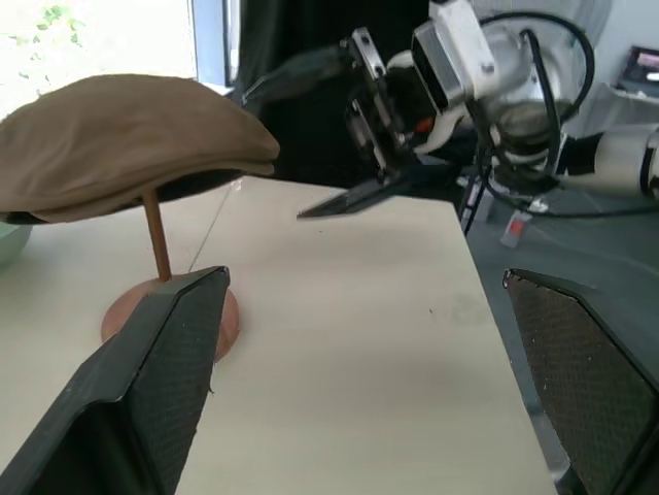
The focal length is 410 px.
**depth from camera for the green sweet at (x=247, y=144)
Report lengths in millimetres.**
not found

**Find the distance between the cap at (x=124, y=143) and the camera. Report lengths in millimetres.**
262 millimetres

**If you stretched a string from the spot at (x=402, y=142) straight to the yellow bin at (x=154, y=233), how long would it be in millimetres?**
no yellow bin in view

